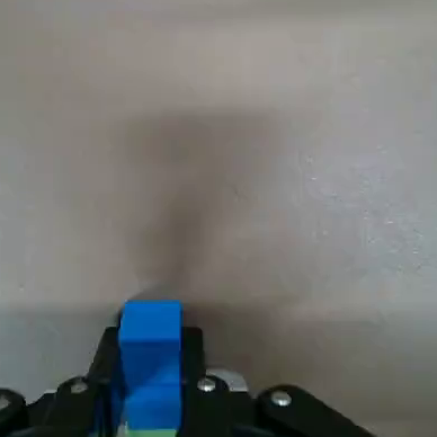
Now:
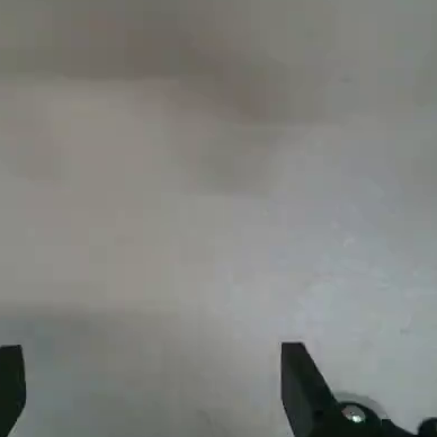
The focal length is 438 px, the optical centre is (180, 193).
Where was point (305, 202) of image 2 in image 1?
out of view
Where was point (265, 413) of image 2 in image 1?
[209, 176]
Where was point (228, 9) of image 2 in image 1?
out of view
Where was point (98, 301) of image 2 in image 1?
out of view
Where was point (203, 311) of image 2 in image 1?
out of view
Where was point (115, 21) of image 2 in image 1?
out of view
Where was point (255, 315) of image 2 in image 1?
out of view
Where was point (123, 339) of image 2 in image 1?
out of view
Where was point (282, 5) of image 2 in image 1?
out of view
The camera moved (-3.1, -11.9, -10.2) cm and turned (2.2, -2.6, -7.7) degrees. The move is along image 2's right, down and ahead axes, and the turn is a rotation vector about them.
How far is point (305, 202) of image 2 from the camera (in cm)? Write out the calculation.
In image 1: out of view, so can't triangulate
Depth ≈ 19.6 cm
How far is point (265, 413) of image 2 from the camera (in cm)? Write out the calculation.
In image 1: (209, 176)
Lens distortion: small
Corrected for the turn = (209, 176) rotated by (-2.2, 2.6, 7.7) degrees = (230, 198)
Disparity in y = 198 − 413 = -215 px
Pixels from centre = 198 − 193 = 5 px
Depth = (focal length × move down − pixels from centre × move ahead) ÷ disparity = (438 × (-11.9) − 5 × (-10.2)) ÷ (-215) = (-5212.2 − (-51)) ÷ (-215) = -5161.2 ÷ (-215) = 24.0 cm
